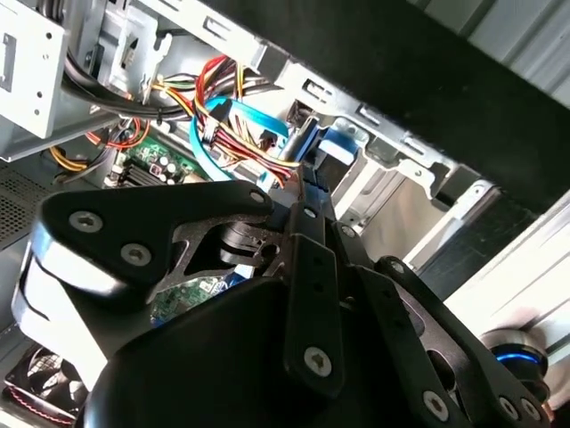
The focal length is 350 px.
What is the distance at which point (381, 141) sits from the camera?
161 millimetres

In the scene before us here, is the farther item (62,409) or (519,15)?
(62,409)

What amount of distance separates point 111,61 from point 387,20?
278 millimetres

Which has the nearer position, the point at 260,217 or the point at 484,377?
the point at 484,377

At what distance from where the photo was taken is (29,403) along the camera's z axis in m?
0.322

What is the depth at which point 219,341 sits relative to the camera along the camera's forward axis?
6.9 cm

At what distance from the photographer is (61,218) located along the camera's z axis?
2.86 inches

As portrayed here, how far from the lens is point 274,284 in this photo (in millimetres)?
90

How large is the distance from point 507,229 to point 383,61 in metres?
0.086

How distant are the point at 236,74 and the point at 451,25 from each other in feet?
0.554

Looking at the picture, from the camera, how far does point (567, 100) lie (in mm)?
271

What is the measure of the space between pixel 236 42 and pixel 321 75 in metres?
0.037

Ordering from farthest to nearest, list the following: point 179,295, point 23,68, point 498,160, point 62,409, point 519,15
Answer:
point 179,295
point 62,409
point 519,15
point 23,68
point 498,160

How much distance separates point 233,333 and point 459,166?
0.118 meters

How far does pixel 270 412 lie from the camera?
6.1 cm

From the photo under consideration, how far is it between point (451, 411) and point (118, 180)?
34.9cm

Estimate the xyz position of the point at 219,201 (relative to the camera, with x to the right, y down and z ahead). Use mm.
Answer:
(-19, -3, 102)

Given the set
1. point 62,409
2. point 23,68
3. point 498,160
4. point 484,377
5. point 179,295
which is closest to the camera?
point 484,377

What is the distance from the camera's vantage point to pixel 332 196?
17.8 cm

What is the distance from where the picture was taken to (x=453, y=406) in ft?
0.218

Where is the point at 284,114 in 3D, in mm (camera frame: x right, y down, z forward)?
(0, -83, 302)

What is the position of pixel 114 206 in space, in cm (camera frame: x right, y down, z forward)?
(-4.0, -0.1, 8.2)

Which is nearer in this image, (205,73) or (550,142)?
(550,142)
